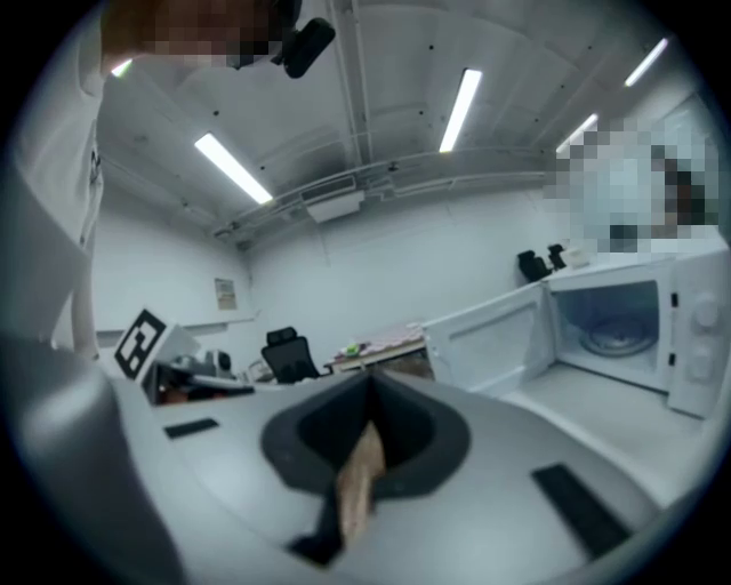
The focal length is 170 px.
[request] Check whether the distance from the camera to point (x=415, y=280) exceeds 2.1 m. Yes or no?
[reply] Yes.
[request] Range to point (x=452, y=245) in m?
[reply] 3.15 m or so.
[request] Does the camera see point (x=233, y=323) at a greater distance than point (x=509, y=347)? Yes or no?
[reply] Yes.
